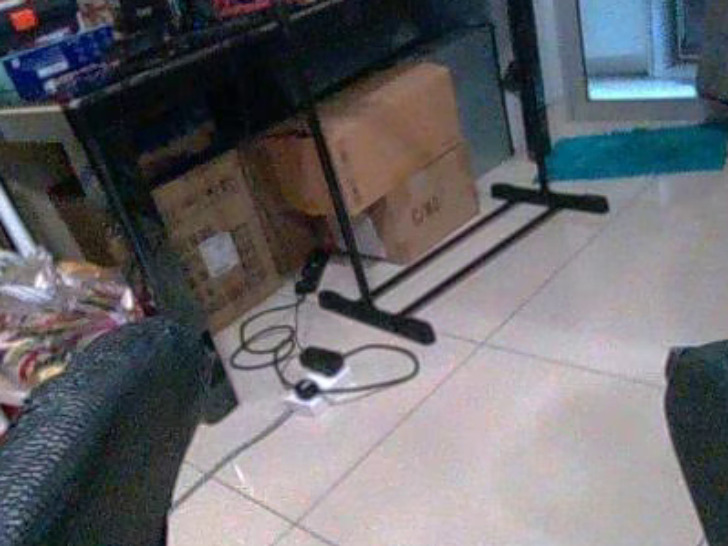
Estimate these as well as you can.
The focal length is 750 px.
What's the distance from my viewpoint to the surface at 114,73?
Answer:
About 1.276 m
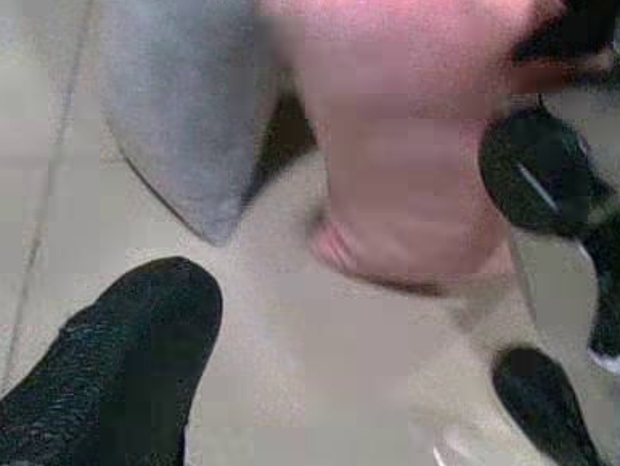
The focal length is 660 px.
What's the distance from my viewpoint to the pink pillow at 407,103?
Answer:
About 0.462 m
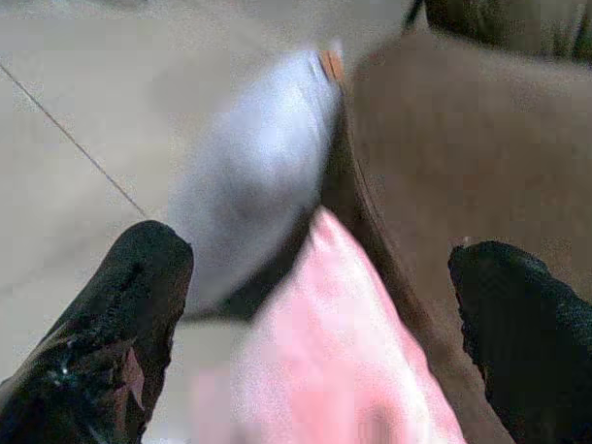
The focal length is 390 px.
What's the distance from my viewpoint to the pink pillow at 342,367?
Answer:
About 0.248 m
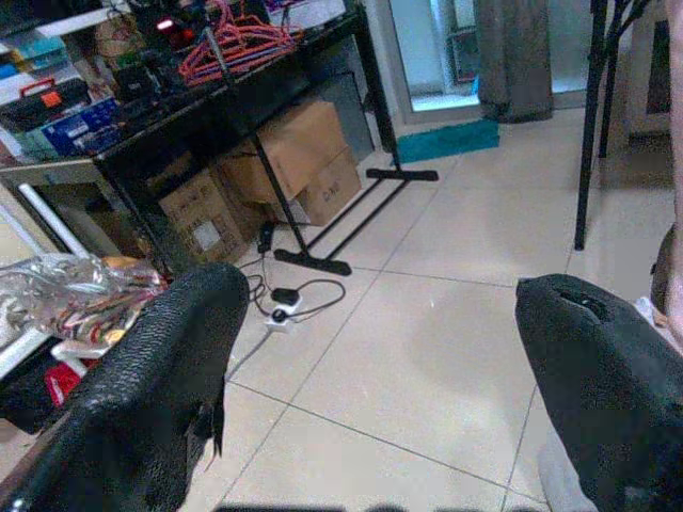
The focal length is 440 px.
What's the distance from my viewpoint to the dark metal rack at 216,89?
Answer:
About 1.214 m
